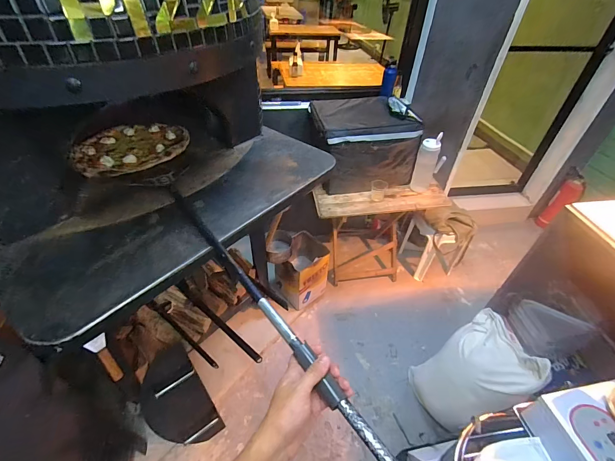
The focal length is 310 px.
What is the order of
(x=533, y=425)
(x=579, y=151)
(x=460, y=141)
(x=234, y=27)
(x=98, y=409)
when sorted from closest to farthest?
(x=234, y=27)
(x=533, y=425)
(x=98, y=409)
(x=460, y=141)
(x=579, y=151)

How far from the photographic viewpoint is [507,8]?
1.464 metres

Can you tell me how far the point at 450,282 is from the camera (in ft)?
6.758

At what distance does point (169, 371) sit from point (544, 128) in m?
2.871

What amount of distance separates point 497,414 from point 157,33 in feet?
4.000

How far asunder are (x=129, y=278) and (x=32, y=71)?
351mm

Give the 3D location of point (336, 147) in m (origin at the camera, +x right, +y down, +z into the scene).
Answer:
(0.133, -0.389, 1.440)

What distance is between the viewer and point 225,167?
0.883 m

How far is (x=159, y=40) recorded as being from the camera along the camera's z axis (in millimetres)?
467

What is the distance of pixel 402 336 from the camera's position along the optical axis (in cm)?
174.8

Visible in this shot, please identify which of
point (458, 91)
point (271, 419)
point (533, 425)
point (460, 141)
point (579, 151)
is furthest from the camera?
point (579, 151)

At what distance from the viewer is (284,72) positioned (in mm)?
2485

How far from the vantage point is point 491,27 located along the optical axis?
1.514 meters

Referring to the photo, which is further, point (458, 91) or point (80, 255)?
point (458, 91)

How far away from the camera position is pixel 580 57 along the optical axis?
198.8 centimetres

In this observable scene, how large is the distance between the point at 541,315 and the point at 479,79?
1277 mm

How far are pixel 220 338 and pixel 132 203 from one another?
1244mm

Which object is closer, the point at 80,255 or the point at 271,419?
the point at 271,419

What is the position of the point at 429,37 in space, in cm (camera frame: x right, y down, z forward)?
(62.5, -99.6, 158.7)

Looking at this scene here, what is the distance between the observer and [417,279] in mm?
2084

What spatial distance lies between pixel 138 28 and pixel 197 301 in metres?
1.178

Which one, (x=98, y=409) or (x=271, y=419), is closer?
(x=271, y=419)

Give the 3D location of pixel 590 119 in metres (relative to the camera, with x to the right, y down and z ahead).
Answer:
(1.854, -0.731, 2.025)
